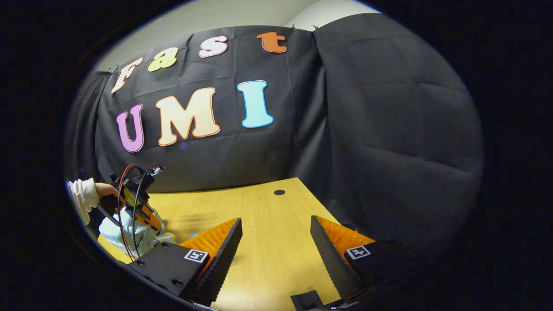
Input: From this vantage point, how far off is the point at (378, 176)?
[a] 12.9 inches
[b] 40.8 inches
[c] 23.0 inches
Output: [c]
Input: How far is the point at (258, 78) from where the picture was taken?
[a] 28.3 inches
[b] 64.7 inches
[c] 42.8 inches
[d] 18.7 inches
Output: [a]
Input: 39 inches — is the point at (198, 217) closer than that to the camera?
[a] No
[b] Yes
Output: [b]
